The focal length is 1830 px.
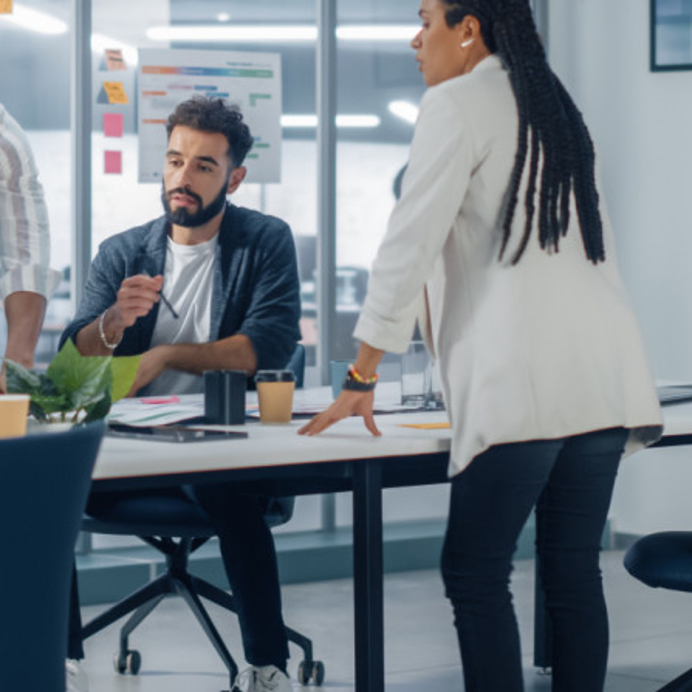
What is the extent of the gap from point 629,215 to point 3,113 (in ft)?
9.73

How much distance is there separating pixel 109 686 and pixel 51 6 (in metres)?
2.19

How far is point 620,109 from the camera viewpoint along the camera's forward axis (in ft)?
21.5

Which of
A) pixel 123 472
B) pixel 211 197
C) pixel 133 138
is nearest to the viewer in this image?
pixel 123 472

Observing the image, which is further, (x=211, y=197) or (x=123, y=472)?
(x=211, y=197)

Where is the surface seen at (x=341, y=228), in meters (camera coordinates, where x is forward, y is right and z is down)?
(6.31, -0.02, -0.41)

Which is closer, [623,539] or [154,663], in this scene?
[154,663]

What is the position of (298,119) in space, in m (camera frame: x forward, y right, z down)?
(6.18, -0.16, -0.77)

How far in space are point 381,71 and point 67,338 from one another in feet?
9.10

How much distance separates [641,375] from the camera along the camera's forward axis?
323cm

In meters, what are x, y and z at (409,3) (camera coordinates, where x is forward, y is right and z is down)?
(6.40, 0.22, -1.20)

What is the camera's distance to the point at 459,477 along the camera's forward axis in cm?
321

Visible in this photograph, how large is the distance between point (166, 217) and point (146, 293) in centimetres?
45

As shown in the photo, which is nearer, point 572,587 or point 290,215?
point 572,587

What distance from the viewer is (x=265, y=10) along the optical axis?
6.06 m

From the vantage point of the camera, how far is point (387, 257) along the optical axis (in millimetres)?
3145

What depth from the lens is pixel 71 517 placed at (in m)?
2.65

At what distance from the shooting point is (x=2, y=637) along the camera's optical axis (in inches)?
101

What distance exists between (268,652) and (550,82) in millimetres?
1566

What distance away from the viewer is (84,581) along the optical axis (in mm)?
5490

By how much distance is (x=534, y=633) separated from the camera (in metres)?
4.84

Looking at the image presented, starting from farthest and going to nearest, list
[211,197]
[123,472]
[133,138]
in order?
[133,138] > [211,197] > [123,472]

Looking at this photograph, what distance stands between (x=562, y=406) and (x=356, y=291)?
3257 millimetres
